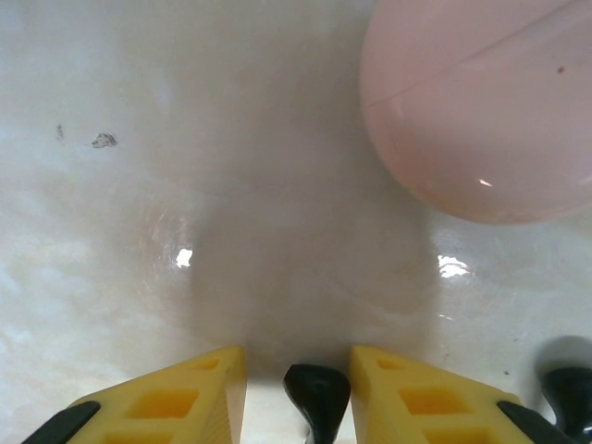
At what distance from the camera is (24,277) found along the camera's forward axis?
9.0cm

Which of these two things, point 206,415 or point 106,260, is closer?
point 206,415

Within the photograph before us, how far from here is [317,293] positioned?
0.086 metres

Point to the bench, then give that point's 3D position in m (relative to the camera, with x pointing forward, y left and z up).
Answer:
[140,232], at (0.083, 0.036, -0.002)

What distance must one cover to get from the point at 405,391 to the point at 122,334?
0.071 m

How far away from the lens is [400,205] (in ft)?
0.252

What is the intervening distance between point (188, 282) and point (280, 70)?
0.052 meters

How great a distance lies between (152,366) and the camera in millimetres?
97

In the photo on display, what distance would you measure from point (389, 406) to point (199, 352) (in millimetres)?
52

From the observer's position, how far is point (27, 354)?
9.9 cm

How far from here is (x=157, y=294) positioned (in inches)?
3.50

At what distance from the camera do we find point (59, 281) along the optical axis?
3.53 inches

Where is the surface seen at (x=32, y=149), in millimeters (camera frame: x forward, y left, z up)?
(78, 57, 17)

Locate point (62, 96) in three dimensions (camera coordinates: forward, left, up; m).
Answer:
(0.074, 0.048, 0.026)

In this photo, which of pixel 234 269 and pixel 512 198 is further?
pixel 234 269

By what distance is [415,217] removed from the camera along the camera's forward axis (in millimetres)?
77

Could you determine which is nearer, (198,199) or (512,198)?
(512,198)

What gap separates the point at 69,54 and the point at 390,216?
0.073m
